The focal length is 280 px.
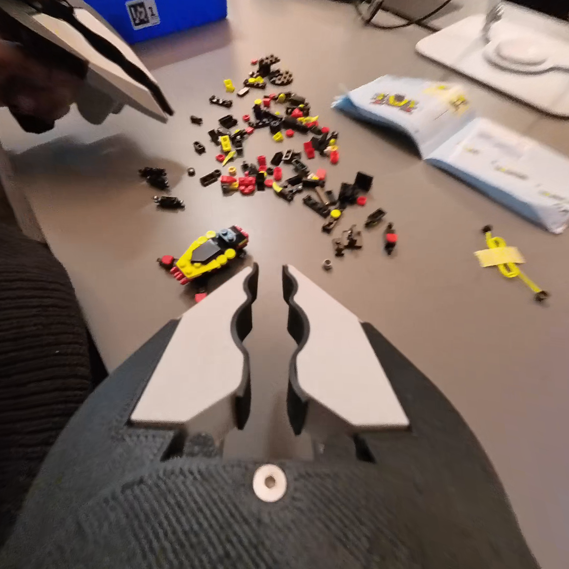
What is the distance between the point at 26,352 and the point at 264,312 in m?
0.14

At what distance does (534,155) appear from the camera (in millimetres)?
299

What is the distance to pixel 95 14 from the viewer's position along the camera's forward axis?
9.71 inches

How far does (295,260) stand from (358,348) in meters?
0.15

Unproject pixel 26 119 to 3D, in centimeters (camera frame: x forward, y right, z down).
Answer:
(26.5, -25.4, -16.1)

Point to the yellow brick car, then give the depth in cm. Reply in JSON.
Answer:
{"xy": [207, 252], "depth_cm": 20.7}

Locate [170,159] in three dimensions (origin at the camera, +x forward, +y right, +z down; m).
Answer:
(0.290, -0.121, -0.131)

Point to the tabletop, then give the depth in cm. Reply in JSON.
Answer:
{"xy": [442, 354], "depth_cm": 19.8}

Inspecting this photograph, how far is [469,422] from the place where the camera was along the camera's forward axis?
0.583 feet

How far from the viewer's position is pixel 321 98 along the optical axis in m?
0.35

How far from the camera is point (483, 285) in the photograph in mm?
227

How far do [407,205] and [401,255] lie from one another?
0.06 metres

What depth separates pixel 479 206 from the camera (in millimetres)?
268

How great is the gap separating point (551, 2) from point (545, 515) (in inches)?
88.51

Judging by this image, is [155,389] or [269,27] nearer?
[155,389]

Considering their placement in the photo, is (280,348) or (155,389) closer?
(155,389)

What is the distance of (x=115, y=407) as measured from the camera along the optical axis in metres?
0.06

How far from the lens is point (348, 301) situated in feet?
0.71

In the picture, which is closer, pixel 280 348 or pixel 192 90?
pixel 280 348
